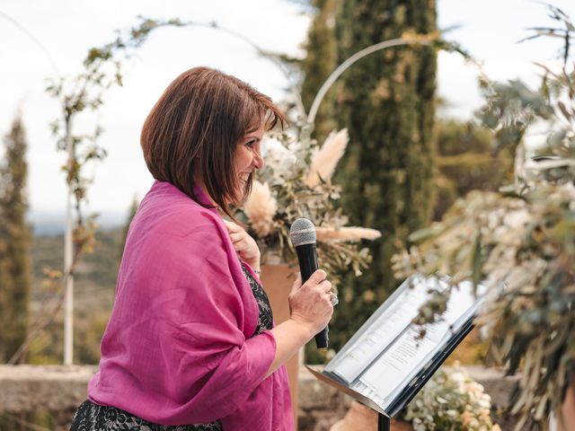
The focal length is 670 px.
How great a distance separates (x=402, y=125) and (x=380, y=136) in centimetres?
20

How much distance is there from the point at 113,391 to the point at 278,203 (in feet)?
3.95

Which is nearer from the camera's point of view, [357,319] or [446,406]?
[446,406]

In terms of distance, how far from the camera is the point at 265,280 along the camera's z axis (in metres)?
2.65

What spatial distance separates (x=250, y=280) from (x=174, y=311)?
34cm

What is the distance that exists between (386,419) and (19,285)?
7432 mm

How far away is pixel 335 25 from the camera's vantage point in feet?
18.4

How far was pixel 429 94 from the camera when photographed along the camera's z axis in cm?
542

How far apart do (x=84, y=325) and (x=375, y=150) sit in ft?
19.6

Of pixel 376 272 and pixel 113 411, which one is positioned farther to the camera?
pixel 376 272

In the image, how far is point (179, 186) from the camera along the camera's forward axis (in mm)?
1592

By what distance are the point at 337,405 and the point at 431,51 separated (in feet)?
9.94

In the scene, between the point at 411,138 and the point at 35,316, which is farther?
the point at 35,316

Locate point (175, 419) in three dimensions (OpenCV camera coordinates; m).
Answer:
(-0.25, 0.45, 1.47)

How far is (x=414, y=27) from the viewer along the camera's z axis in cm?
532

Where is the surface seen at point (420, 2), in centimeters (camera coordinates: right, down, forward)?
(106, -170, 532)

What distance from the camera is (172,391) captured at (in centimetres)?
145

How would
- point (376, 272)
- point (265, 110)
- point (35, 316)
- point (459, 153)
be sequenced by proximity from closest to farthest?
point (265, 110) → point (376, 272) → point (35, 316) → point (459, 153)

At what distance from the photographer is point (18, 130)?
7879 mm

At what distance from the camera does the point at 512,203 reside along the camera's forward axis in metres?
1.07

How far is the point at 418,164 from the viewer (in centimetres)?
534

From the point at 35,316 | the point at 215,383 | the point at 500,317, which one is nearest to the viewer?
the point at 500,317

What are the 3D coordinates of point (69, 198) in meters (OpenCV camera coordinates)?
(-1.30, -0.10, 3.98)
